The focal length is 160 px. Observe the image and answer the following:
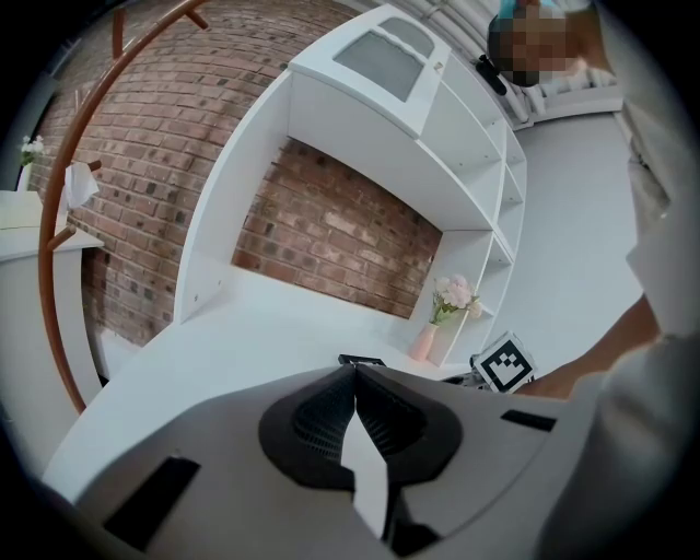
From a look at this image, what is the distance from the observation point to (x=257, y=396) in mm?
61

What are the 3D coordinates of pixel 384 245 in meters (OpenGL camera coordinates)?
(0.132, 0.143, -0.646)

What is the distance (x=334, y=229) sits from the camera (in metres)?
0.561

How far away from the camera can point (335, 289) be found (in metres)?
0.613

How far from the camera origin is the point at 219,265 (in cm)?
32.8

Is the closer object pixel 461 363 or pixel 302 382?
pixel 302 382

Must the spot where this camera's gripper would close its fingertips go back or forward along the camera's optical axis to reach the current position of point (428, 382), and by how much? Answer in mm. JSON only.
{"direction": "back", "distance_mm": 34}

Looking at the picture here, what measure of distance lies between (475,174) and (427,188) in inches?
13.76

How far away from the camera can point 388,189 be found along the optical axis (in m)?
0.519

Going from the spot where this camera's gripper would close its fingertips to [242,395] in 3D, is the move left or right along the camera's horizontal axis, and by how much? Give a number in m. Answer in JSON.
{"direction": "left", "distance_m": 0.058}

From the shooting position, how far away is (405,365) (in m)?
0.421

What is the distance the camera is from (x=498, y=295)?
22.64 inches

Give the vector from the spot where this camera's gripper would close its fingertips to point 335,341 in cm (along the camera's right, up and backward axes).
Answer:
(-5.0, -10.5, -30.9)

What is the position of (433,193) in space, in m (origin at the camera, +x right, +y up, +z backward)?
(0.243, 0.262, -0.428)

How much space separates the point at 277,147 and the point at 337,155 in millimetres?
176

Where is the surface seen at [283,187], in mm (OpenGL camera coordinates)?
(-216, 301, -469)

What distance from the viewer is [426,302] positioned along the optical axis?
2.031 feet

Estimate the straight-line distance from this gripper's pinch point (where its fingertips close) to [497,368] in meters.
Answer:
0.204

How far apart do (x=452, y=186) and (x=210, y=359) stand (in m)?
0.617

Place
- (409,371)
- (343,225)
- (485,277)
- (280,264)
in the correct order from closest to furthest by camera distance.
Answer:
1. (409,371)
2. (280,264)
3. (343,225)
4. (485,277)

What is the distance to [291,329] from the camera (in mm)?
386

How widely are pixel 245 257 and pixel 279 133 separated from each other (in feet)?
1.224

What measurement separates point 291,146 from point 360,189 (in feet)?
0.927

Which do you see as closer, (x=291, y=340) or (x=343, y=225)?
(x=291, y=340)

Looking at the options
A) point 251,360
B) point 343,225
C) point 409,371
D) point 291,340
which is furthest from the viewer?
point 343,225

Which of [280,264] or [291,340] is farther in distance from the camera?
[280,264]

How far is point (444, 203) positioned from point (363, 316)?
0.465 meters
